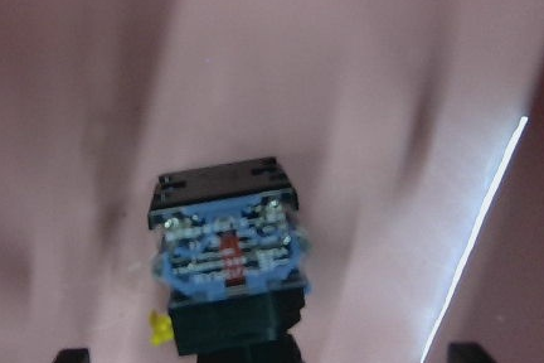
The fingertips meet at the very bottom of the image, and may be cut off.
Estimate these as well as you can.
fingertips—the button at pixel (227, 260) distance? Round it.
4 cm
